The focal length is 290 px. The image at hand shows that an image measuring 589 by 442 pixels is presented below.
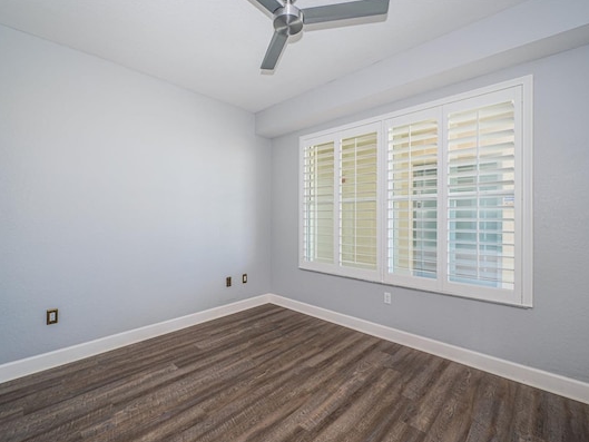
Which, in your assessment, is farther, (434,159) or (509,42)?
(434,159)

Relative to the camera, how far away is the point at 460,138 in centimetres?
236

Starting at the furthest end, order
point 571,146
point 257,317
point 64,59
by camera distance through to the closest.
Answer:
point 257,317, point 64,59, point 571,146

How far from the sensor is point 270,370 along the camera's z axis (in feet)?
7.63

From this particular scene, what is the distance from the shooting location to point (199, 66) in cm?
274

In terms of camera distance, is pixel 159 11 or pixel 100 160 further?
pixel 100 160

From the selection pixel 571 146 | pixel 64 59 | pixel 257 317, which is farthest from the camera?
pixel 257 317

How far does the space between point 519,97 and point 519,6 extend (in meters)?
0.59

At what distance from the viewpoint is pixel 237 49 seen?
8.06 feet

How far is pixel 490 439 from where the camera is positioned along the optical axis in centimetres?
156

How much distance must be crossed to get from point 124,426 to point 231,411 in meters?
0.62

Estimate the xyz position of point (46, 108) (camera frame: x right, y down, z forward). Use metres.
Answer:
(-2.00, -0.91, 2.35)

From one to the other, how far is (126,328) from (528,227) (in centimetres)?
356

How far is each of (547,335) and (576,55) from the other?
1.95 meters

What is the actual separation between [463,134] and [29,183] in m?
3.52

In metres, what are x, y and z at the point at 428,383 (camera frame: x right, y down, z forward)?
(1.00, 1.21, 2.09)

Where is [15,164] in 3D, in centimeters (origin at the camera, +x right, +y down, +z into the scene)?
(-213, -43, 222)

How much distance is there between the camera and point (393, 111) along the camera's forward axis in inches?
110

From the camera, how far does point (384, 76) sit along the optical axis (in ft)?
8.42

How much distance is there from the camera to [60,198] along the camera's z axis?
7.96 ft

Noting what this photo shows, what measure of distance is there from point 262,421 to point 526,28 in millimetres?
3035

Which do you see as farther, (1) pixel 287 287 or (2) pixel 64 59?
(1) pixel 287 287

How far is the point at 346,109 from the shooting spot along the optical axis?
305cm
